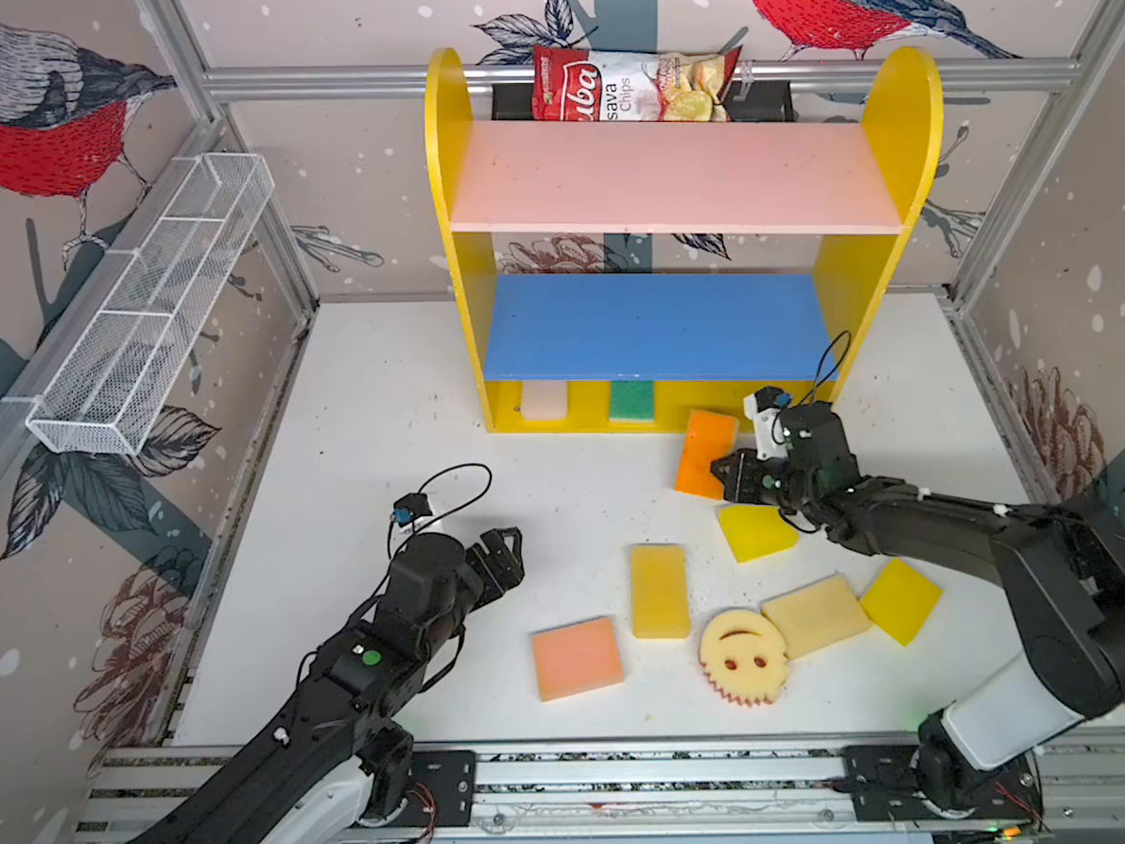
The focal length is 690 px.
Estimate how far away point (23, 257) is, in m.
0.693
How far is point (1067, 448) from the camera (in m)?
1.004
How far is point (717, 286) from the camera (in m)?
1.044
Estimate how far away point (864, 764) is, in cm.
75.5
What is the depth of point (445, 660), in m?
0.700
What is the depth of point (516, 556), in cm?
79.2
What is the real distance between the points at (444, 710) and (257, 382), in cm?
63.6
